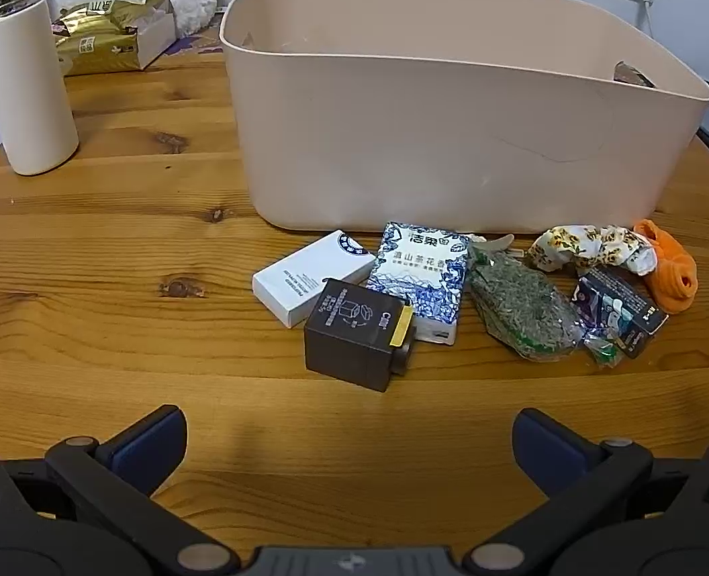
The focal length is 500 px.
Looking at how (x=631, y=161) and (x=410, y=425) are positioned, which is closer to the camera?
(x=410, y=425)

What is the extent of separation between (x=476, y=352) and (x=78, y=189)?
294 mm

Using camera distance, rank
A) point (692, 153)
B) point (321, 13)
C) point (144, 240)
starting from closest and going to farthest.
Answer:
point (144, 240) < point (321, 13) < point (692, 153)

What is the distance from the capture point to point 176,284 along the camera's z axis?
266mm

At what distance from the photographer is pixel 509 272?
237mm

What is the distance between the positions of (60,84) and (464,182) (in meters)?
0.313

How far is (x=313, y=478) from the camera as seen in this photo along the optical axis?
19.6 centimetres

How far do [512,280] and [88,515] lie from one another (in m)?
0.209

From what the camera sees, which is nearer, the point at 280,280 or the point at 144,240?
the point at 280,280

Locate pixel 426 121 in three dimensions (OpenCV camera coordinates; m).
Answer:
(0.034, -0.079, 0.227)

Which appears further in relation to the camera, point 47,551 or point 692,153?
point 692,153

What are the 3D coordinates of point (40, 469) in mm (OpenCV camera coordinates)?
(-65, 38, 84)

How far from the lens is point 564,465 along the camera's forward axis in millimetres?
103

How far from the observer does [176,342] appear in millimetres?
239

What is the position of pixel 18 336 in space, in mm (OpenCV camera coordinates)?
(-187, 27, 233)

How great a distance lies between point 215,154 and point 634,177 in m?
0.289

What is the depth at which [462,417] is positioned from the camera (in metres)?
0.219

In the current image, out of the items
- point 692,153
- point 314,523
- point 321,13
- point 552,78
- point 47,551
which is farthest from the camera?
point 692,153

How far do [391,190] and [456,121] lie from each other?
5.4cm

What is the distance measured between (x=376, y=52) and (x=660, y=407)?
1.106 feet

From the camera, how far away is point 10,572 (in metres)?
0.047

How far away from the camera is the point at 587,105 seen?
0.720ft

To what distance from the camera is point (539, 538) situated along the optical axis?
0.063m
